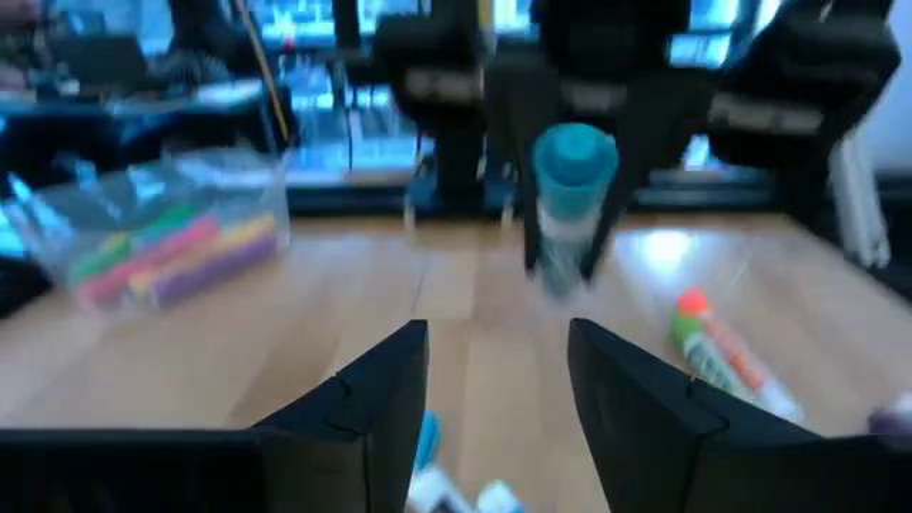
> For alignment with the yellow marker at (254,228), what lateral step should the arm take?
8.3 inches left
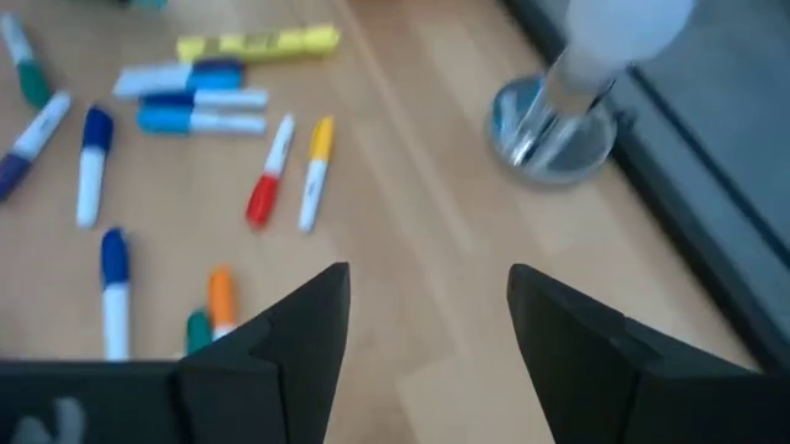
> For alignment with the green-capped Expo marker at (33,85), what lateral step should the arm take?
10.2 inches left
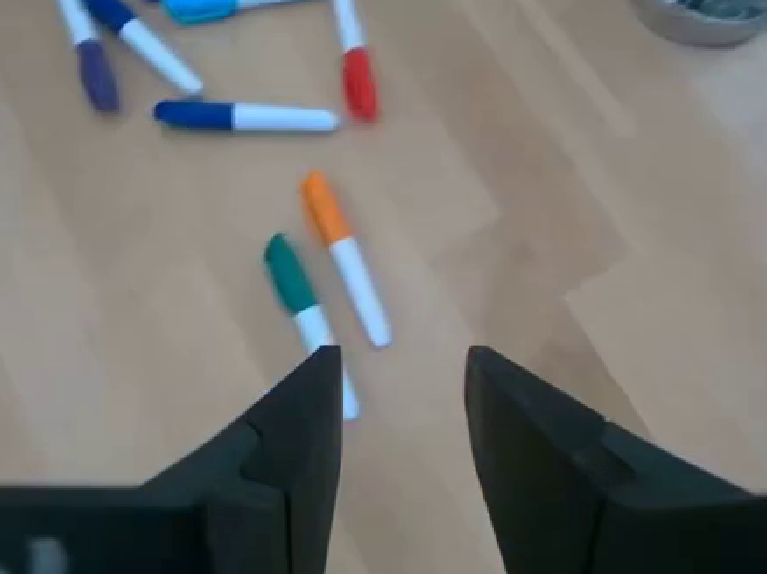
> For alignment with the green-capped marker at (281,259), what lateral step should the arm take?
1.7 inches left
